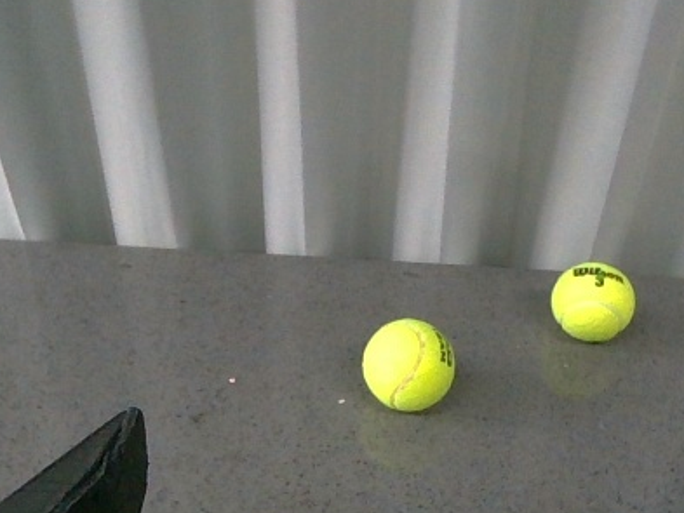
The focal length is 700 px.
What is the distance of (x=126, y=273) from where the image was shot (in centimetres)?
67.2

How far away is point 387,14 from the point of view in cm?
61.2

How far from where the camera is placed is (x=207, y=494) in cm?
43.1

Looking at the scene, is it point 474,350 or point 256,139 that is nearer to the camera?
point 474,350

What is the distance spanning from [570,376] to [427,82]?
0.283m

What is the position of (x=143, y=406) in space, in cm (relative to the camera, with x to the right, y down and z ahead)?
(-14.4, 10.9, 50.3)

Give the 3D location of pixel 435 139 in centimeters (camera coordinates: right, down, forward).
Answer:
(8.7, -10.7, 64.6)

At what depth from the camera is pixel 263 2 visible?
0.597m

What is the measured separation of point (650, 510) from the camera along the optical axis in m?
0.431

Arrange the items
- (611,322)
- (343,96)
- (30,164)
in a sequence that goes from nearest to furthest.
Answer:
(611,322) < (343,96) < (30,164)

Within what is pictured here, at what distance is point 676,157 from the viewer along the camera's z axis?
0.661m

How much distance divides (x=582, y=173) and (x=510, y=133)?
3.06 inches

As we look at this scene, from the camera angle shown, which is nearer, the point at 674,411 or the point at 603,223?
the point at 674,411

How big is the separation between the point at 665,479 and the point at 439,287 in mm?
277

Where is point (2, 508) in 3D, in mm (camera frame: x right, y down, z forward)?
(-38, 28, 76)

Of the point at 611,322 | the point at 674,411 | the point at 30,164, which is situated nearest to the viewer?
the point at 674,411

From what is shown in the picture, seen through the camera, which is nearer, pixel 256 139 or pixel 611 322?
pixel 611 322

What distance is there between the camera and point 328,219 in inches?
27.85

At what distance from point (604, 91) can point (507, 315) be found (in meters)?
0.218

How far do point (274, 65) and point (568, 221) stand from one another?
320mm

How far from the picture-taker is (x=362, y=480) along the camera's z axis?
446mm

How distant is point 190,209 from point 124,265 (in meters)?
0.087

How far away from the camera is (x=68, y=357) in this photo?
0.554m
